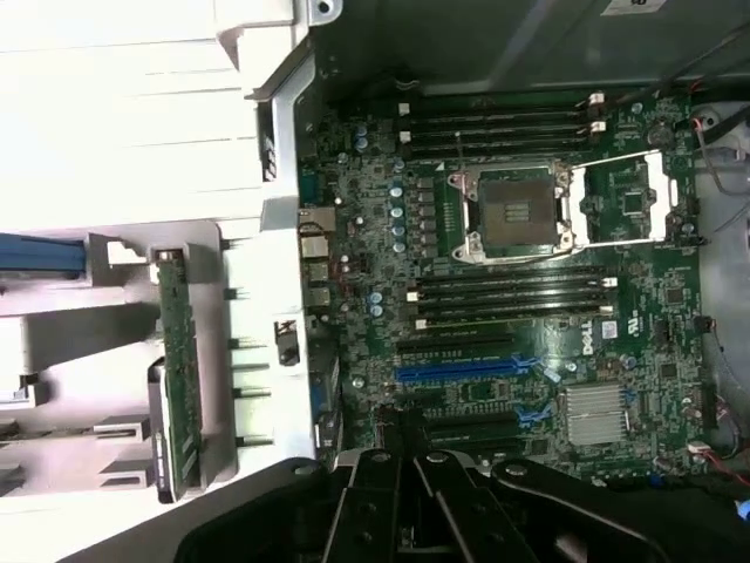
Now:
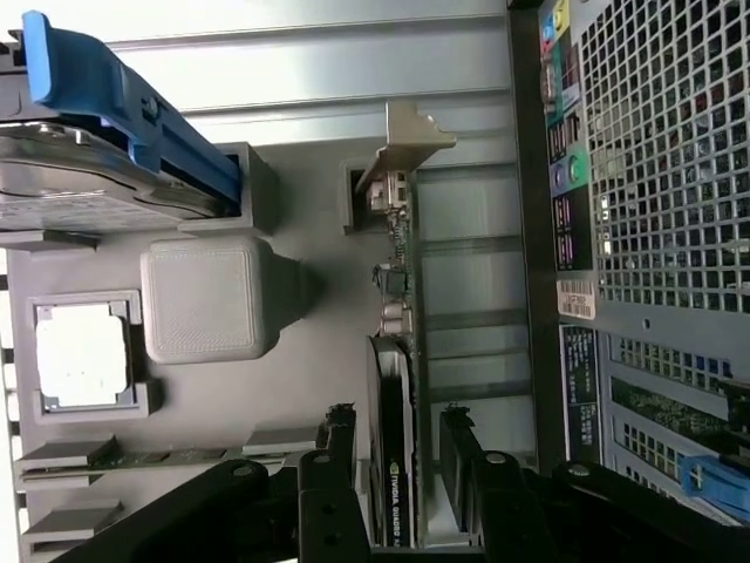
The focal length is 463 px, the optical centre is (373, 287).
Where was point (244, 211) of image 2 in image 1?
[87, 276]
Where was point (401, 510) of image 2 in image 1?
[163, 461]
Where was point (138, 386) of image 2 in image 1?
[29, 387]
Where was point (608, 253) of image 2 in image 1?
hidden
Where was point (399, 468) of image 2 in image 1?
[161, 435]
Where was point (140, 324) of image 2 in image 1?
hidden
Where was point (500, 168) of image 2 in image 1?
hidden
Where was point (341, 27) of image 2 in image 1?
[169, 143]
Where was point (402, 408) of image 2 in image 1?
[161, 400]
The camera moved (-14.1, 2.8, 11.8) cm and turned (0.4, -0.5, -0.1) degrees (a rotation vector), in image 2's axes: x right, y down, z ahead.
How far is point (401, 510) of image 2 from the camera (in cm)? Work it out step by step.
Match in image 1: (163, 461)
Lens distortion: small
Corrected for the turn = (163, 461) rotated by (-0.4, 0.5, 0.1) degrees = (167, 464)
Parallax in x = 167 - 401 = -234 px
Pixels from centre = 167 - 373 = -206 px
Depth = (focal length * move right - pixels from centre * move ahead) / parallax = (463 * (-14.1) - (-206) * 11.8) / (-234) = (-6528.3 - (-2430.8)) / (-234) = -4097.5 / (-234) = 17.5 cm
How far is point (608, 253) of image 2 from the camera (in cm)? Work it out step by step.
Match in image 1: hidden, so can't triangulate
Estimated depth ~ 18.3 cm
